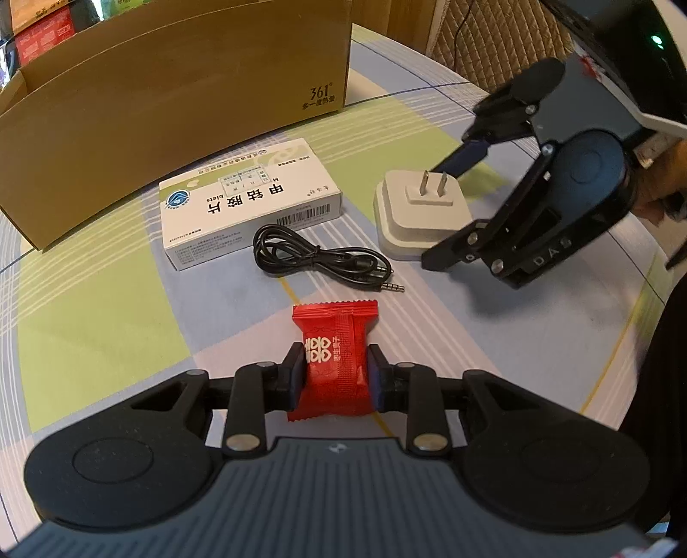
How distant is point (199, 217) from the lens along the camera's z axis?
7.50 inches

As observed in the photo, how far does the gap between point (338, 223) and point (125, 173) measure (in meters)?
0.18

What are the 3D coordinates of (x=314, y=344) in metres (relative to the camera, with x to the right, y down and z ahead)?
(-0.011, 0.033, 0.145)

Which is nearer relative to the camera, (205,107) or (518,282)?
(518,282)

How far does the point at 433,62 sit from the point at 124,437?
54.9 centimetres

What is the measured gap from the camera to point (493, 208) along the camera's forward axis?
0.24m

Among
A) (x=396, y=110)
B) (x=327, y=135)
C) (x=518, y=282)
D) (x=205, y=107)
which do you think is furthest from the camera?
(x=396, y=110)

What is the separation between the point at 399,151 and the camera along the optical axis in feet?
0.90

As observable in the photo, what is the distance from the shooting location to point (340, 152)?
0.27 metres

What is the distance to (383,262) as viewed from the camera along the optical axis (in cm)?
20.7

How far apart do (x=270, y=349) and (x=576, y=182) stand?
176 millimetres

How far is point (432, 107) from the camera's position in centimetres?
32.7

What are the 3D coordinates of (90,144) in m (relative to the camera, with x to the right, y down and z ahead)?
(-0.180, -0.094, 0.168)

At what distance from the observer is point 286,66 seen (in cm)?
22.4

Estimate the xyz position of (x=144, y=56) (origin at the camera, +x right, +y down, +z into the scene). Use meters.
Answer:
(-0.128, -0.144, 0.147)

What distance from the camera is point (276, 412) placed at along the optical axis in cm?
15.3

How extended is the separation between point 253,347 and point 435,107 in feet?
1.07

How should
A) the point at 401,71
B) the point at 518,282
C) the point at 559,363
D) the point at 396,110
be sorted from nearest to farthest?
the point at 518,282, the point at 559,363, the point at 396,110, the point at 401,71

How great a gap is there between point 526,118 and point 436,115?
0.18m

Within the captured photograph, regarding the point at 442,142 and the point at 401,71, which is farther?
the point at 401,71

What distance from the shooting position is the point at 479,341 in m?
0.18

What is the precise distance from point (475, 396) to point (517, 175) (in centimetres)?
27.3

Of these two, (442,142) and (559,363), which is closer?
(559,363)
